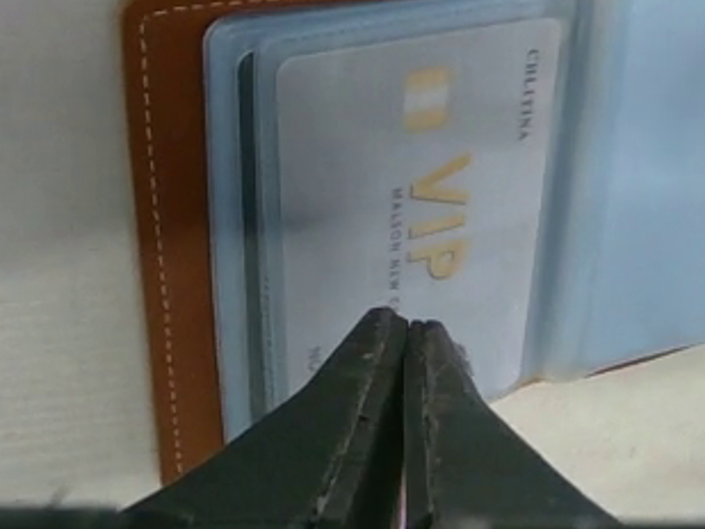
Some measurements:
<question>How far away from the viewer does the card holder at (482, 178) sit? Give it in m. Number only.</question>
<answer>0.184</answer>
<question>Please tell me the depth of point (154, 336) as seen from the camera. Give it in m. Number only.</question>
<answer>0.183</answer>
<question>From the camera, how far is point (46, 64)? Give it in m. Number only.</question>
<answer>0.150</answer>
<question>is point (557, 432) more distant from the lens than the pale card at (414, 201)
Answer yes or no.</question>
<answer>Yes</answer>
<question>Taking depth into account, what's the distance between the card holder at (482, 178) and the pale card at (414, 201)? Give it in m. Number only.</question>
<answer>0.015</answer>
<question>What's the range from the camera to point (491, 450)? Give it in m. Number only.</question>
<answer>0.091</answer>
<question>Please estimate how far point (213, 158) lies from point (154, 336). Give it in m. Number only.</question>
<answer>0.038</answer>
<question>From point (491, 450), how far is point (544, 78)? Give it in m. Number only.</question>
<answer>0.103</answer>
